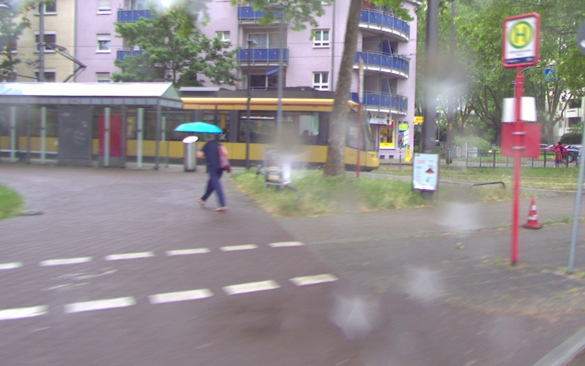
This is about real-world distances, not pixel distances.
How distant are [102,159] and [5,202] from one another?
9.34 m

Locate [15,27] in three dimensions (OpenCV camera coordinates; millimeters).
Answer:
(-19179, -10499, 35628)

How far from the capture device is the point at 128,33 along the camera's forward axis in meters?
30.7

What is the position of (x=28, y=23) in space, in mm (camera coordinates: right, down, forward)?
(-19021, -11160, 36857)

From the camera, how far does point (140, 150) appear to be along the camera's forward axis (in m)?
18.4

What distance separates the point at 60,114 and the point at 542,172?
67.0 feet

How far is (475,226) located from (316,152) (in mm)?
11050

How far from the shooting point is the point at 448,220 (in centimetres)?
923

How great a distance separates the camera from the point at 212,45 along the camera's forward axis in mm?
31214

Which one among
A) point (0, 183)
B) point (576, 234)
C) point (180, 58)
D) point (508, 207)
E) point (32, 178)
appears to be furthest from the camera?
point (180, 58)

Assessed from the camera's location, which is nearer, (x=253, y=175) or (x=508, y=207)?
(x=508, y=207)

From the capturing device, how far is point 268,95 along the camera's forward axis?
19628 mm

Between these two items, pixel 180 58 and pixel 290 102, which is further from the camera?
pixel 180 58

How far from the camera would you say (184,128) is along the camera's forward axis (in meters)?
9.86

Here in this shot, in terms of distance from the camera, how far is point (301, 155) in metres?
19.3

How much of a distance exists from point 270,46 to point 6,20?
61.2 ft

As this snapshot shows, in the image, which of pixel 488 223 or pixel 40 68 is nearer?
pixel 488 223

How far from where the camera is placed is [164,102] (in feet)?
60.5

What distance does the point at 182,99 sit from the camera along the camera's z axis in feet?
67.7

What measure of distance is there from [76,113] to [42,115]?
4.98 feet

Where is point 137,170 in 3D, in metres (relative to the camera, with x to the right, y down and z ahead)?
(-5.42, -0.47, 18.05)

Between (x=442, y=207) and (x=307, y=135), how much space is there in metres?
9.14

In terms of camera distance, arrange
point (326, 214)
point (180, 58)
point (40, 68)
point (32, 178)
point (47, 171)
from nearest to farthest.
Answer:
point (326, 214)
point (32, 178)
point (47, 171)
point (180, 58)
point (40, 68)
